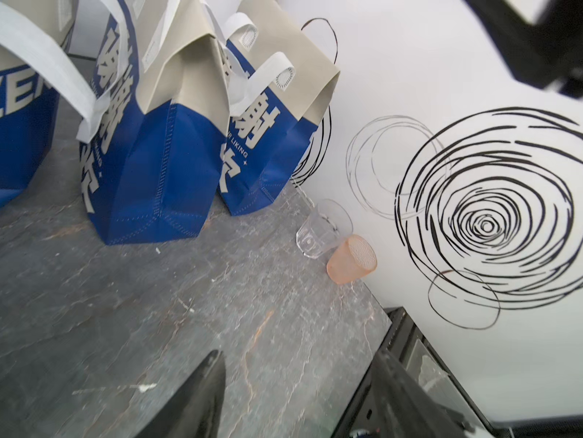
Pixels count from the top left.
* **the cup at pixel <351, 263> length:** 97 millimetres.
